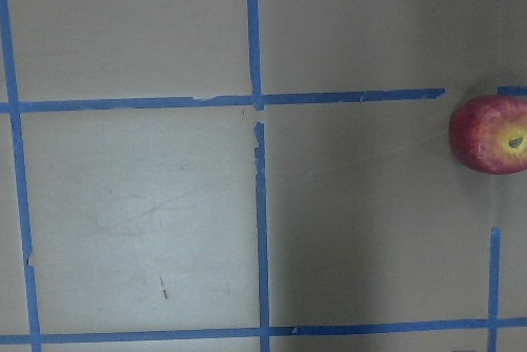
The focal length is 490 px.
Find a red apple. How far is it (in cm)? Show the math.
Pixel: (497, 132)
Edge pixels: (498, 96), (498, 174)
Apparent span = 174 - 96 = 78 px
Physical span ≈ 6.9 cm
Distance from the camera = focal length · physical span / apparent span = 490 · 6.9 / 78 = 43.3 cm
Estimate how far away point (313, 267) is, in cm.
50.4
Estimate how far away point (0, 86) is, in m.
0.477
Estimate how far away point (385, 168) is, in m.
0.491
